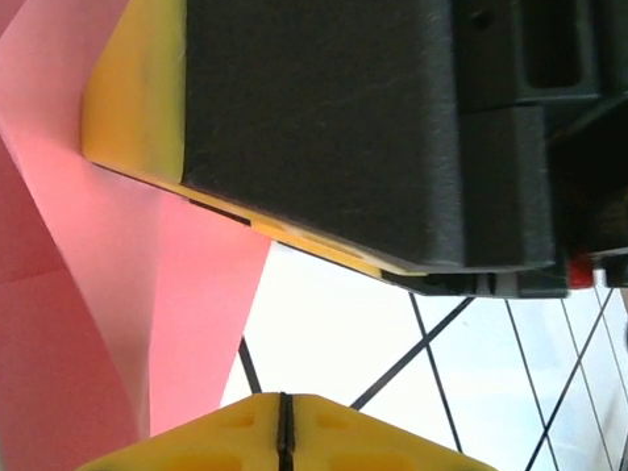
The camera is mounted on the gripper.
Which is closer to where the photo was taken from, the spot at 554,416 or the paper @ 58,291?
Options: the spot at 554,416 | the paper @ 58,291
the paper @ 58,291
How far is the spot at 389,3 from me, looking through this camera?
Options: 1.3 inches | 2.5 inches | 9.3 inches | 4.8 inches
2.5 inches
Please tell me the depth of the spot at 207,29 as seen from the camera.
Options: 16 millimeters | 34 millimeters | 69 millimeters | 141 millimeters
69 millimeters
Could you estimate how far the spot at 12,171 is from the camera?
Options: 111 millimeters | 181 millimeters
111 millimeters
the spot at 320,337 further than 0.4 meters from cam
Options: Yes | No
No
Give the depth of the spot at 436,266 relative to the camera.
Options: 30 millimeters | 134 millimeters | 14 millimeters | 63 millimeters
63 millimeters
